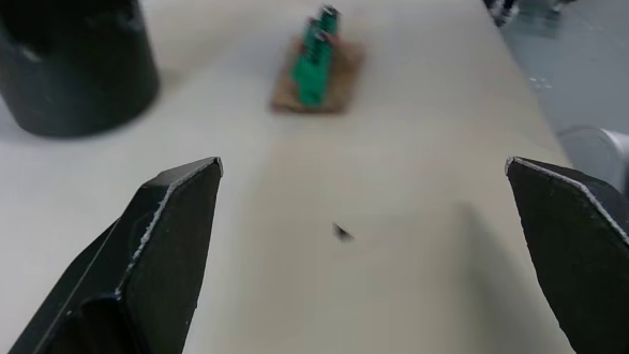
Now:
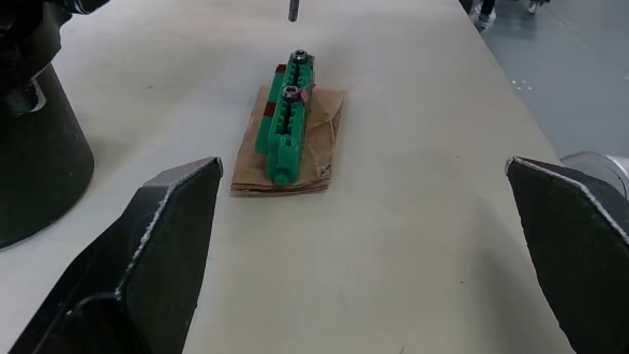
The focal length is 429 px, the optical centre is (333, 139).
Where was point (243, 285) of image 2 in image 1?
[278, 170]
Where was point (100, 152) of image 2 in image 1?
[163, 77]
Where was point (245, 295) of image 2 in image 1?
[279, 176]
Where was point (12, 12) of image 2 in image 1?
out of view
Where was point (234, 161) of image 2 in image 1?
[270, 89]
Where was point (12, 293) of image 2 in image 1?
[108, 163]
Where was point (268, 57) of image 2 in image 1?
[300, 15]
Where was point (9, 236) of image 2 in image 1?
[101, 127]
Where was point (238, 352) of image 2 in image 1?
[273, 209]
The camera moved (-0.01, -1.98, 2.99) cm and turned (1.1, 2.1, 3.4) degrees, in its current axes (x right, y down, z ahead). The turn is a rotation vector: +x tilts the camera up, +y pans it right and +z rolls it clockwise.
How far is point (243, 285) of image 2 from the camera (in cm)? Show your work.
Same point in image 1: (278, 170)
Lens distortion: small
Without the rotation = (278, 170) rotated by (-1.1, -2.1, -3.4) degrees = (264, 182)
Shift in y = 182 − 285 = -103 px
Pixels from centre = 182 − 139 = 43 px
Depth = (focal length × move down − pixels from centre × move ahead) / shift = (429 × (-1.98) − 43 × 2.99) / (-103) = (-849.42 − 128.57) / (-103) = -977.99 / (-103) = 9.5 cm
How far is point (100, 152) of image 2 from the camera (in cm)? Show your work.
Same point in image 1: (163, 77)
Lens distortion: small
Without the rotation = (163, 77) rotated by (-1.1, -2.1, -3.4) degrees = (142, 95)
Shift in y = 95 − 152 = -57 px
Pixels from centre = 95 − 139 = -44 px
Depth = (focal length × move down − pixels from centre × move ahead) / shift = (429 × (-1.98) − (-44) × 2.99) / (-57) = (-849.42 − (-131.56)) / (-57) = -717.86 / (-57) = 12.6 cm
